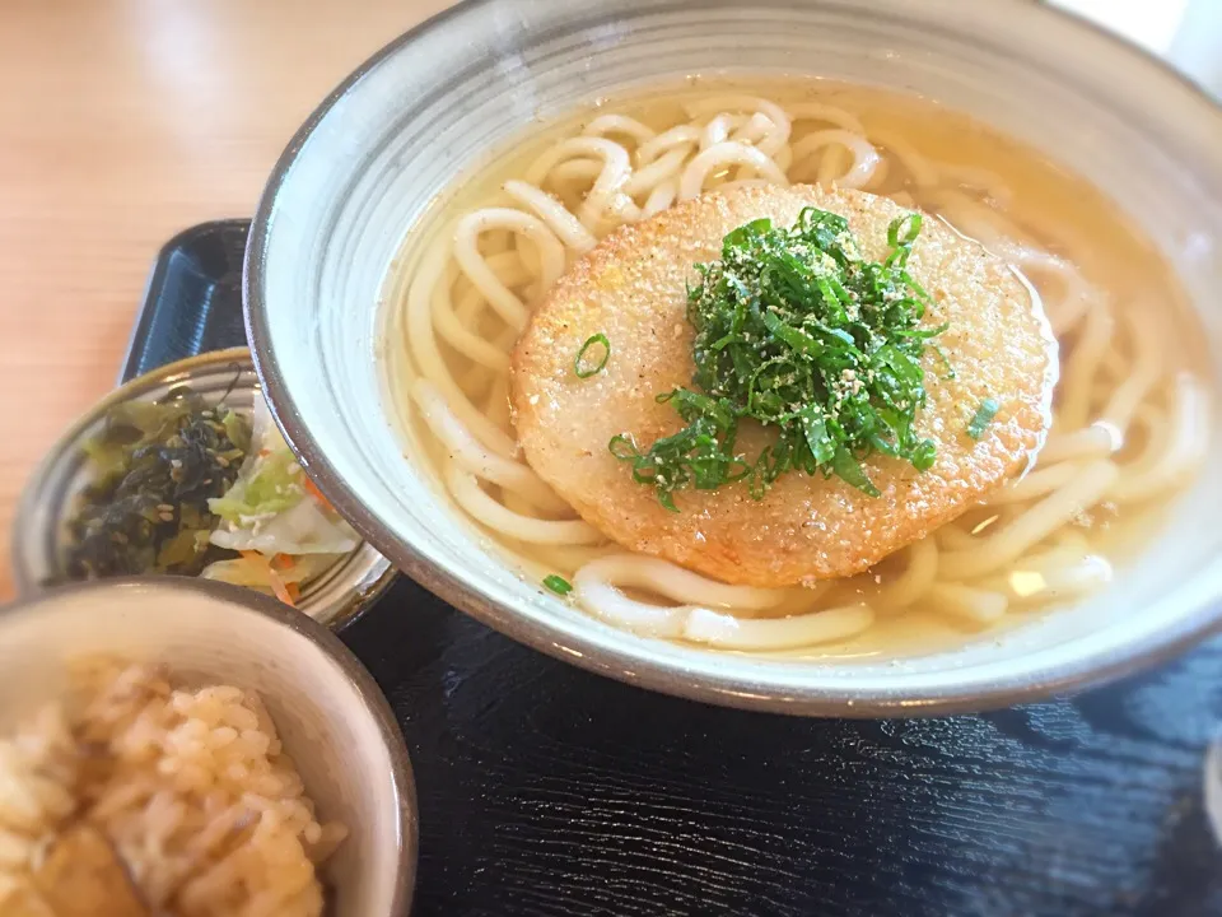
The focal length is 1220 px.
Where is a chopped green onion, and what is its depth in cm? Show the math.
Pixel: (797, 361)
Edges: (657, 496), (919, 233)
Size in pixels = √((919 - 657)² + (496 - 233)²) = 371 px
Real size ≈ 7.0 cm
Depth = focal length · real size / size in pixels = 1220 · 7.0 / 371 = 23.0 cm
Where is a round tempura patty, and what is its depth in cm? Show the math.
Pixel: (798, 499)
Edges: (512, 396), (1050, 396)
Size in pixels = 1050 - 512 = 538 px
Real size ≈ 10.8 cm
Depth = focal length · real size / size in pixels = 1220 · 10.8 / 538 = 24.5 cm
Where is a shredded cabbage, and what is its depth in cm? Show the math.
Pixel: (275, 506)
Edges: (256, 399), (293, 581)
Size in pixels = √((293 - 256)² + (581 - 399)²) = 186 px
Real size ≈ 3.9 cm
Depth = focal length · real size / size in pixels = 1220 · 3.9 / 186 = 25.6 cm
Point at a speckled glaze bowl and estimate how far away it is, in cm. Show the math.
Pixel: (74, 474)
Edges: (47, 459), (395, 573)
Size in pixels = √((395 - 47)² + (573 - 459)²) = 366 px
Real size ≈ 7.6 cm
Depth = focal length · real size / size in pixels = 1220 · 7.6 / 366 = 25.3 cm
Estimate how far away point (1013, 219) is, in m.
0.292
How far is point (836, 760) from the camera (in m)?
0.222
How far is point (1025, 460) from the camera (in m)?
0.252
